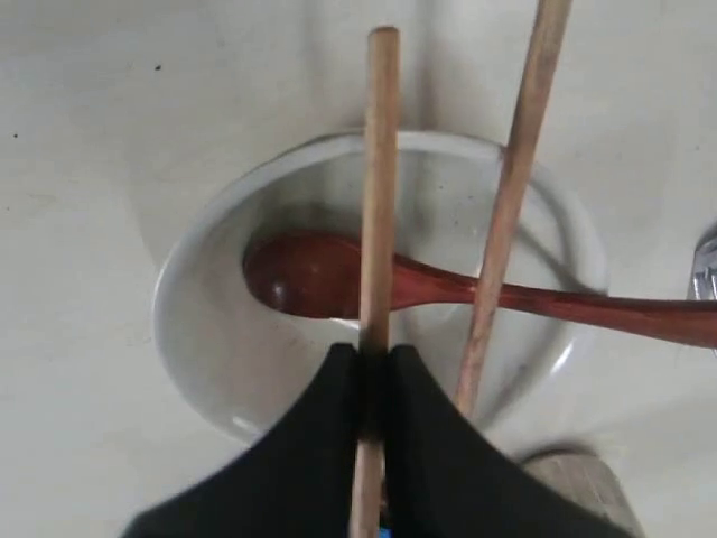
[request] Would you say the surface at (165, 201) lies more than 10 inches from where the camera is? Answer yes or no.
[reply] no
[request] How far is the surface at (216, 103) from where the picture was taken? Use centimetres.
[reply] 17.0 centimetres
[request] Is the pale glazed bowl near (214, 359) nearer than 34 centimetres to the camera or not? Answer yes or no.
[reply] yes
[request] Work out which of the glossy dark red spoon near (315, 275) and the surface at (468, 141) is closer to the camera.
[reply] the surface at (468, 141)
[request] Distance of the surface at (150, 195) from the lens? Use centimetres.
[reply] 18.6 centimetres
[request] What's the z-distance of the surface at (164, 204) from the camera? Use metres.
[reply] 0.188 metres
